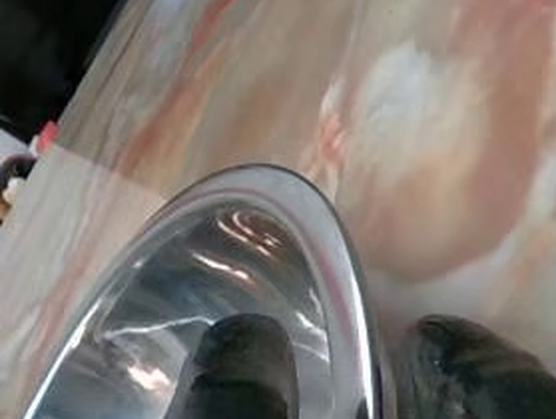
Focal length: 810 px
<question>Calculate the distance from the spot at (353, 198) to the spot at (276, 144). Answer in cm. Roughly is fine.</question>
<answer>8 cm or so.</answer>
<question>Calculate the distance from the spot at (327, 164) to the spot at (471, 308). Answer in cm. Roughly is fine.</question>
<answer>8 cm or so.</answer>
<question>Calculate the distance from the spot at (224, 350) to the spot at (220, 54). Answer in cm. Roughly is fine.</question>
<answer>35 cm or so.</answer>
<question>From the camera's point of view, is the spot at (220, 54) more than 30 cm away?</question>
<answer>yes</answer>
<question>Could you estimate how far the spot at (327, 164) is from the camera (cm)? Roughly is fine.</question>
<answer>Close to 22 cm.</answer>
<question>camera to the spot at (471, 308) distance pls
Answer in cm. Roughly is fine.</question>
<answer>It's roughly 15 cm from the lens.</answer>
